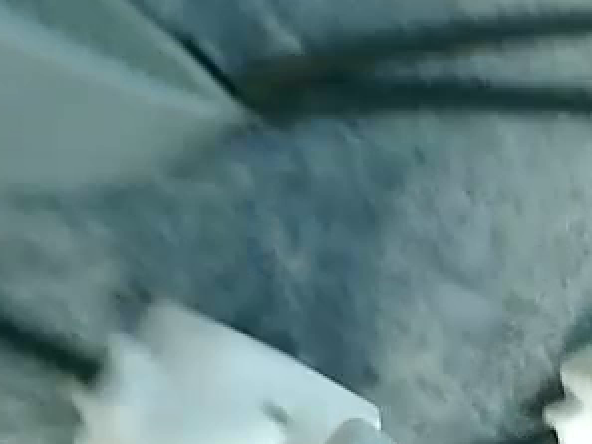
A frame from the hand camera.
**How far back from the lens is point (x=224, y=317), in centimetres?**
16.9 centimetres

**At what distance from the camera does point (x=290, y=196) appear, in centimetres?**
17.1 centimetres

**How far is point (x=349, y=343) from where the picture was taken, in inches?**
6.9 inches

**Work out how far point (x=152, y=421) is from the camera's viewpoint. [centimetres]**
16.0 centimetres

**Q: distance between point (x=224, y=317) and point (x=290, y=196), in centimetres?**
2.6 centimetres

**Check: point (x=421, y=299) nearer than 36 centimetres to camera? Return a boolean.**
true

